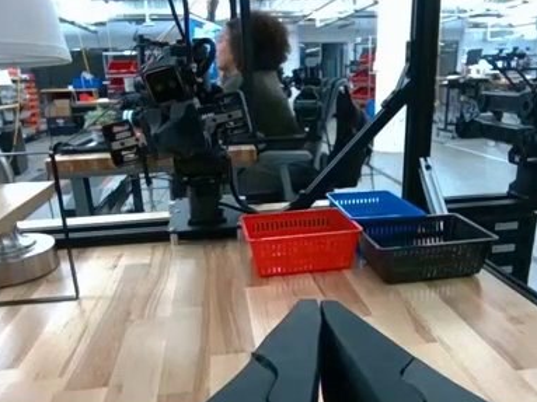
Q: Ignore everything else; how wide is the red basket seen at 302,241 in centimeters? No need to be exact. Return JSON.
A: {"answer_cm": 14}
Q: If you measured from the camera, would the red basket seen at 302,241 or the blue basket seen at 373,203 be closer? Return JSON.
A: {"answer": "red basket"}
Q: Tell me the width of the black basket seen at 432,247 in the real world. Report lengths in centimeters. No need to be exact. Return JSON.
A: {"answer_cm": 16}
